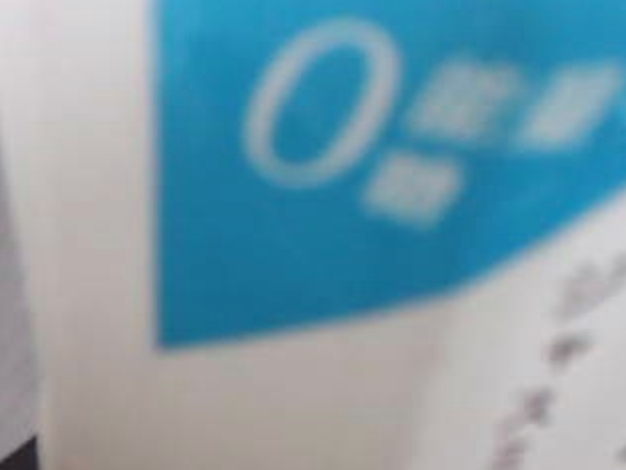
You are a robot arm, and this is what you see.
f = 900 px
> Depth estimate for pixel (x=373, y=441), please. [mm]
44mm
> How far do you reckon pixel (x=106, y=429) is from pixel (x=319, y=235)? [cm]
1.8cm
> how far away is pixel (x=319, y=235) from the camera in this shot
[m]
0.044m
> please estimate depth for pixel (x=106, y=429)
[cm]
5.2cm
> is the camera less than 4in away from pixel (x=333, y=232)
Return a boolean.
True
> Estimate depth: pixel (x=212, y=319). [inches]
1.8in
